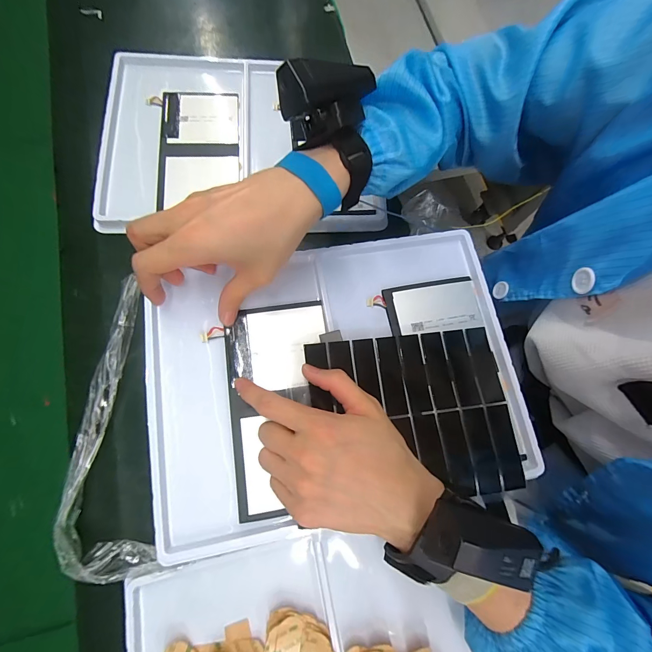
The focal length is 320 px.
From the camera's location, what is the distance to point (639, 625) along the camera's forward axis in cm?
21.0

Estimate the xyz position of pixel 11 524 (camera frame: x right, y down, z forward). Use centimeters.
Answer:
(-28.0, 17.7, 28.7)

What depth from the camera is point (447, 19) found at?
0.599 m

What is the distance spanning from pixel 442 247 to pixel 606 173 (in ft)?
0.437

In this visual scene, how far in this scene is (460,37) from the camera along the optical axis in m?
0.622

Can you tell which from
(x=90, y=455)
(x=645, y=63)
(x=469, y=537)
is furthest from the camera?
(x=90, y=455)

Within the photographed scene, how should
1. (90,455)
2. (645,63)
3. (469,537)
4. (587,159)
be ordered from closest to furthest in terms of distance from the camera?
(469,537) → (645,63) → (587,159) → (90,455)

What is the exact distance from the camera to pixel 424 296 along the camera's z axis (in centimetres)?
31.6

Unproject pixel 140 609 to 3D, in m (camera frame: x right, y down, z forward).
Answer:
(-0.149, 0.228, 0.259)

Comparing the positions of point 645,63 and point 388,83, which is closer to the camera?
point 645,63

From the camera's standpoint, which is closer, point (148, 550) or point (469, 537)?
point (469, 537)

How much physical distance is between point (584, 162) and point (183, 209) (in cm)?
31.8

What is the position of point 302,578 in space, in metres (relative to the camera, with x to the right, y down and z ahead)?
(-0.021, 0.226, 0.289)

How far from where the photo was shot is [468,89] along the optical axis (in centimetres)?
28.0

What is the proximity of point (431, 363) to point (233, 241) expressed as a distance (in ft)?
0.662

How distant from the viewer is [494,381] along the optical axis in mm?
297

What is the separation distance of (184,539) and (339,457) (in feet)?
0.462

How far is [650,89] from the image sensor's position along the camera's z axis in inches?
7.94

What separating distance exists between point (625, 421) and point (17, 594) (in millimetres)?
501

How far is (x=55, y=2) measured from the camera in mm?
419

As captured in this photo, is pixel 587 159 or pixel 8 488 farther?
pixel 8 488

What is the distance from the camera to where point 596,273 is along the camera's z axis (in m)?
0.237

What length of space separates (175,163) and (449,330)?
0.362 m
